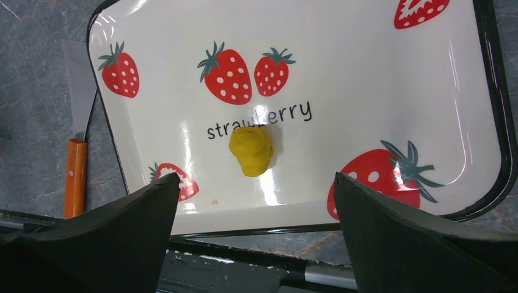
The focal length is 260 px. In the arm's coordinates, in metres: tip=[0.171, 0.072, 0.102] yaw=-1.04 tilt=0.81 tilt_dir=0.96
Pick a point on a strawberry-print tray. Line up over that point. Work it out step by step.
Strawberry-print tray: pixel (368, 79)
Where the gripper would land: (299, 150)
Error right in the picture ~ 0.054 m
Error up in the picture ~ 0.060 m
Picture right, in the arm's axes = (cos(yaw), sin(yaw)) = (cos(-1.04), sin(-1.04)) = (0.506, -0.862)
Picture up, in the arm's axes = (-sin(yaw), cos(yaw)) = (0.862, 0.506)
Move = error right * picture right + error up * picture up = 0.054 * (0.506, -0.862) + 0.060 * (0.862, 0.506) = (0.079, -0.016) m
Target = tip + move = (0.171, 0.072) + (0.079, -0.016) = (0.250, 0.056) m
Distance to move = sqrt(0.079**2 + (-0.016)**2) = 0.081 m
Lined up to begin with (within 0.02 m)? 0.081 >= 0.02, so no
